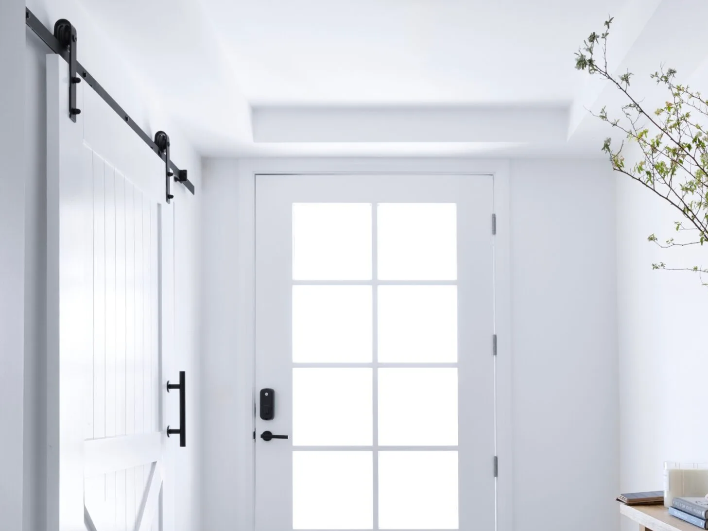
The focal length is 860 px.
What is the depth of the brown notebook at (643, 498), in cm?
267.4
